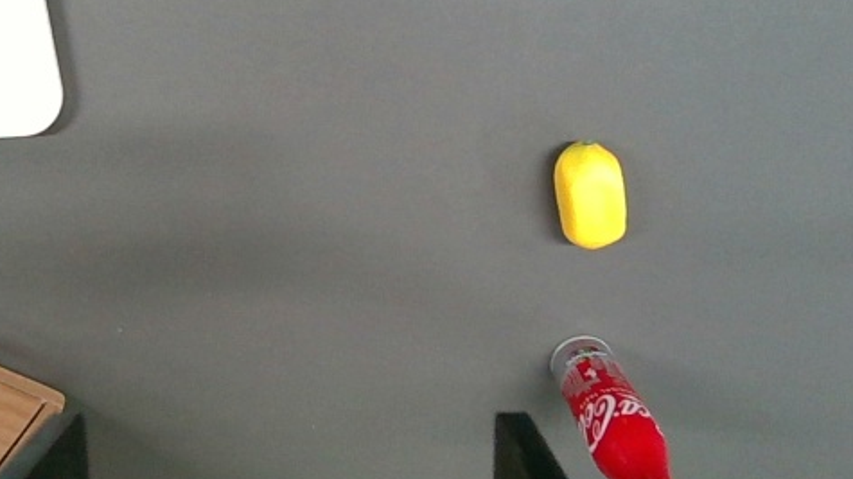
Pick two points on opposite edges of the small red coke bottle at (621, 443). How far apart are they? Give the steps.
Real span ≈ 4.9 cm
Endpoints: (593, 458), (657, 426)
Apparent span = √((657 − 593)² + (458 − 426)²) = 72 px
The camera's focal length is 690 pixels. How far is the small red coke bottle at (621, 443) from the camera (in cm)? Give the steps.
Depth = focal length × real span / apparent span = 690 × 4.9 / 72 = 47.0 cm
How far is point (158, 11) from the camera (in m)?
0.506
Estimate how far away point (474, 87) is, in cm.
51.6
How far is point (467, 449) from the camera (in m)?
0.613
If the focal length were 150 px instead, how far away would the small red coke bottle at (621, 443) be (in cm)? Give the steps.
Depth = focal length × real span / apparent span = 150 × 4.9 / 72 = 10.2 cm
